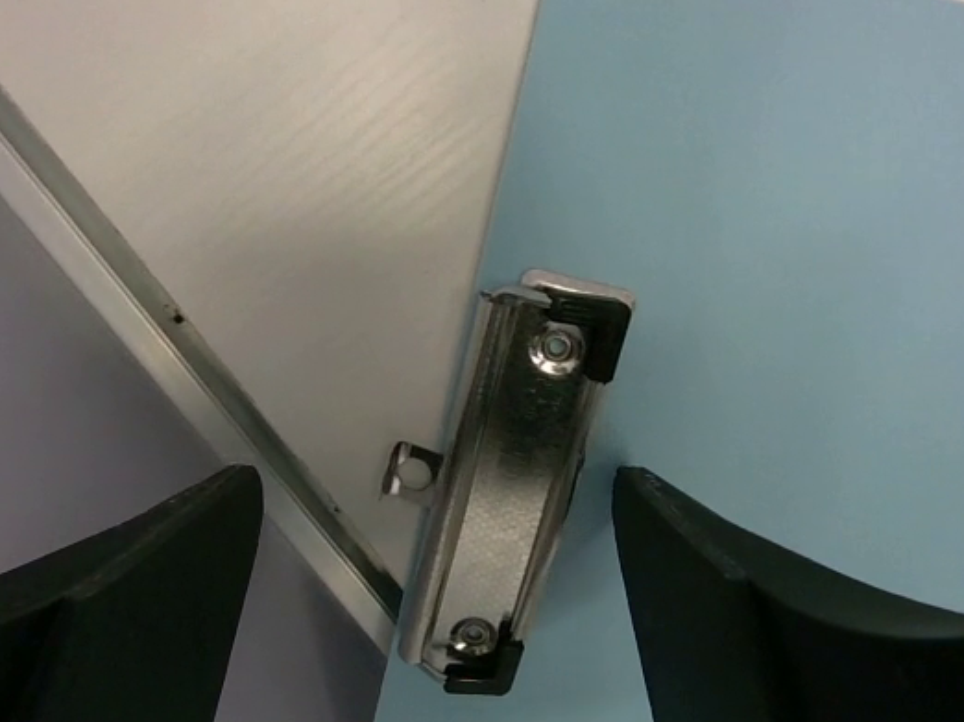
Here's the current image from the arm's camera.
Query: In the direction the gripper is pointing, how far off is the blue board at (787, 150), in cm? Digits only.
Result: 3.0
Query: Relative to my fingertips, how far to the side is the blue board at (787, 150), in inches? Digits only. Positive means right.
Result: +2.4
